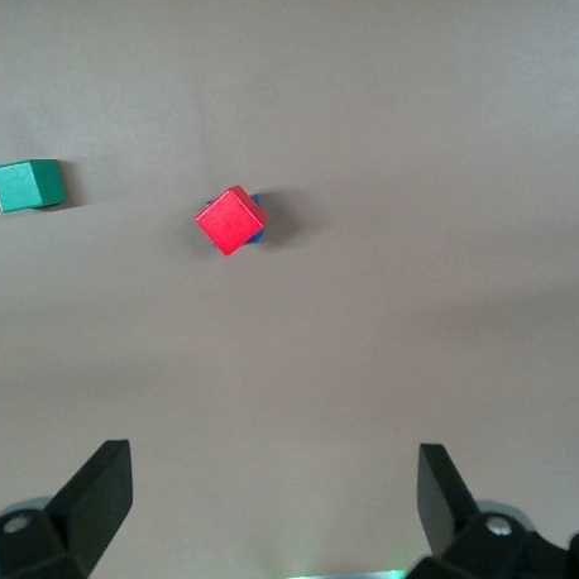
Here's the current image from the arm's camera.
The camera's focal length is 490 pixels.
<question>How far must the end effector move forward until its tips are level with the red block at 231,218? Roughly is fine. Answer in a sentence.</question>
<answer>Measured along the approach axis, the fingertips are short of the red block at 231,218 by 32 centimeters.</answer>
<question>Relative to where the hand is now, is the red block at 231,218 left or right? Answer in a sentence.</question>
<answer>Horizontally, the red block at 231,218 is offset from the gripper to the left.</answer>
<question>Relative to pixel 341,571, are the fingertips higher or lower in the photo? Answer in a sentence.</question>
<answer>In the photo, the fingertips appear higher than pixel 341,571.</answer>
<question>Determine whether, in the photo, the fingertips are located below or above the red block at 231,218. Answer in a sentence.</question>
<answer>The fingertips appear below the red block at 231,218 in the photo.</answer>
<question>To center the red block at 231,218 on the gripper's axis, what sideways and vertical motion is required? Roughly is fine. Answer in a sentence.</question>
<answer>In the gripper's frame, pointing the fingers straight at the red block at 231,218 calls for a shift of 6 centimeters to the left and 8 centimeters up.</answer>
